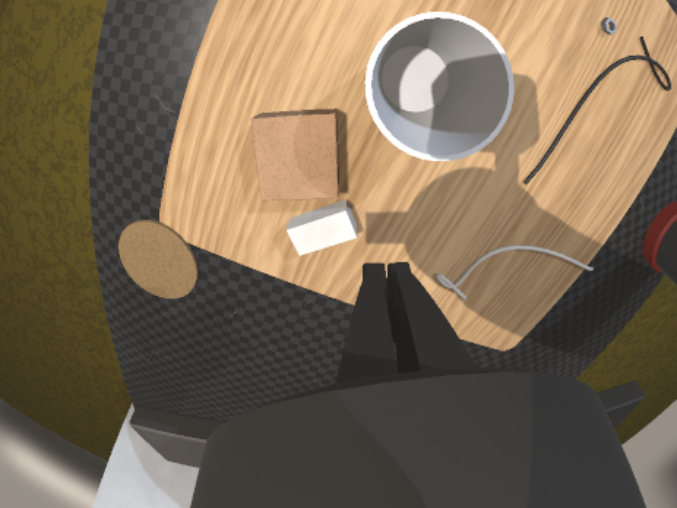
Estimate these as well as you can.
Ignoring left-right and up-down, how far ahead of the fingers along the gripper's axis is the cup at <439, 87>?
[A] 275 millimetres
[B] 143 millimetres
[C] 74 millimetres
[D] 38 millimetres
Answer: B
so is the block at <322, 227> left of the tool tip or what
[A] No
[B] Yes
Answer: B
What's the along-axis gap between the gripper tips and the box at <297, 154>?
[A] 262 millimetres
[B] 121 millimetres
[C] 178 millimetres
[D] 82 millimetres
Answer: B
